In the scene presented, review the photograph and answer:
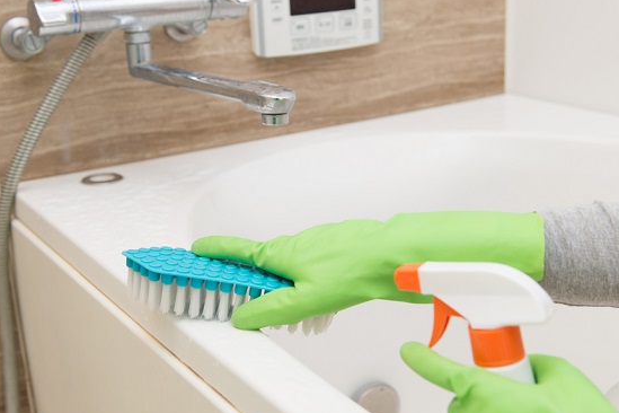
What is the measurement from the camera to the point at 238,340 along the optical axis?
66cm

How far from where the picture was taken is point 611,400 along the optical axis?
67 cm

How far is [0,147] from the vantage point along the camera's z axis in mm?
1051

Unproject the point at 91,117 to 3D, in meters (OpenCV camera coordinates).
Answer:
(-0.26, -0.11, 1.10)

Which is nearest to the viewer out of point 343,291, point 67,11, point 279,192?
point 343,291

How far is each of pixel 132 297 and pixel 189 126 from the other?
0.45m

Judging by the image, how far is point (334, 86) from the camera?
127 centimetres

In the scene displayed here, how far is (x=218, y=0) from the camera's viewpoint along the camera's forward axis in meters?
1.02

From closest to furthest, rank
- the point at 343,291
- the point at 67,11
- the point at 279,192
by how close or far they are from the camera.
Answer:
the point at 343,291
the point at 67,11
the point at 279,192

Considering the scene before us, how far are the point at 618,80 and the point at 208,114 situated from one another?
1.85ft

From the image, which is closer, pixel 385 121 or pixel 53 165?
pixel 53 165

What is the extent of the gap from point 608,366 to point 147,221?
0.60 m

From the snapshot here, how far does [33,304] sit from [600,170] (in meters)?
0.70

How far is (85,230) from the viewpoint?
90 cm

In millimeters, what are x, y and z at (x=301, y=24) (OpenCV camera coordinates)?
(-10, -237, 1198)

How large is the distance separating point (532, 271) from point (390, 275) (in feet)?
0.34

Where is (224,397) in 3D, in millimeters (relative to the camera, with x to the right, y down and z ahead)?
(-60, 136, 649)

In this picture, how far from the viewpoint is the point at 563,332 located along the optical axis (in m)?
1.16

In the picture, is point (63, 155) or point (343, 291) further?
point (63, 155)

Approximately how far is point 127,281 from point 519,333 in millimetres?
356

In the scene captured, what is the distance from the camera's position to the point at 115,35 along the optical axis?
1.10m

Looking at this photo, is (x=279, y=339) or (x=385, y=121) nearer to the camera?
(x=279, y=339)

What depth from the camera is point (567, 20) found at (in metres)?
1.31
